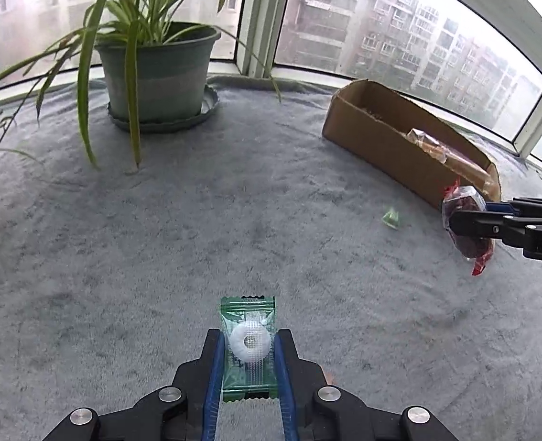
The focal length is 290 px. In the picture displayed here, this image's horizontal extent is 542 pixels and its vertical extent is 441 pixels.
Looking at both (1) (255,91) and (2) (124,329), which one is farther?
(1) (255,91)

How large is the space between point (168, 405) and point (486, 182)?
443 mm

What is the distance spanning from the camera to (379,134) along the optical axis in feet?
1.101

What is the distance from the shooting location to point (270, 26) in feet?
1.271

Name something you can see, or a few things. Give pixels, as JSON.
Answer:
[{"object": "small green-wrapped ring candy", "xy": [248, 344]}]

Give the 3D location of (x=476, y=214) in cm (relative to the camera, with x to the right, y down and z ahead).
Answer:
(15.4, -1.1, 18.2)

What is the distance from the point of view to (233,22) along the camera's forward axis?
0.429 metres

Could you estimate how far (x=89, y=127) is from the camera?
0.320 m

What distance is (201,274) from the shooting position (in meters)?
0.216

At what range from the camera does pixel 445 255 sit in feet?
0.959

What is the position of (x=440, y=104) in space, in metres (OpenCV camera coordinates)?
(0.423, -0.304, 0.609)

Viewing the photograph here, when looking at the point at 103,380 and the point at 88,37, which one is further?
the point at 88,37

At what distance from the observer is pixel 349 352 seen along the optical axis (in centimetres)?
19.7

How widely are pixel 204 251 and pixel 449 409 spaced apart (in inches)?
9.78

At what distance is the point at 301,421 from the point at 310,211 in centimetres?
23.2

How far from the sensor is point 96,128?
319 mm

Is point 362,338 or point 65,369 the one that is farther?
point 362,338

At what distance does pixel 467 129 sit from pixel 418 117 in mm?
329
